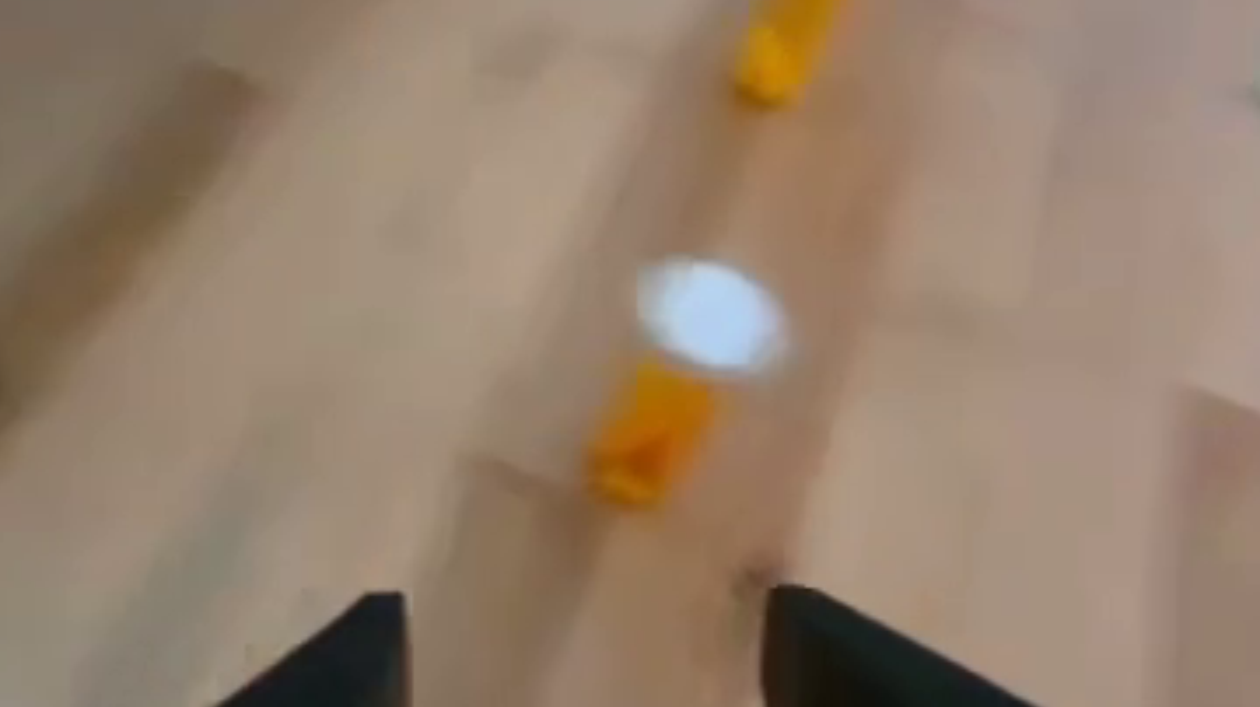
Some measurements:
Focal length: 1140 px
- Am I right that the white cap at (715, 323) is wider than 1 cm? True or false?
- true
